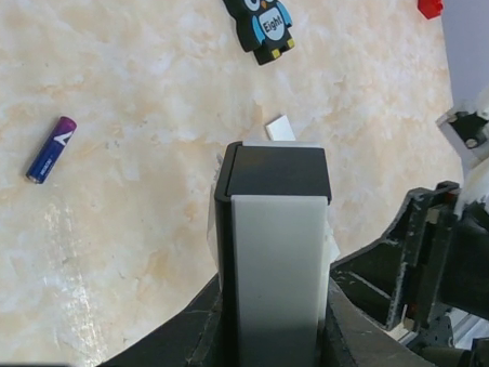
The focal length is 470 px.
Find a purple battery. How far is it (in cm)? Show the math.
Location: (63, 131)
Edges: (32, 181), (70, 119)
Apparent size = sqrt((70 - 32)^2 + (181 - 119)^2) = 73 px
Physical size ≈ 4.4 cm
Distance = focal length * physical size / apparent size = 470 * 4.4 / 73 = 28.3 cm
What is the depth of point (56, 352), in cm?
27.7
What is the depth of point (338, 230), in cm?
48.3
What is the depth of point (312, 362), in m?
0.111
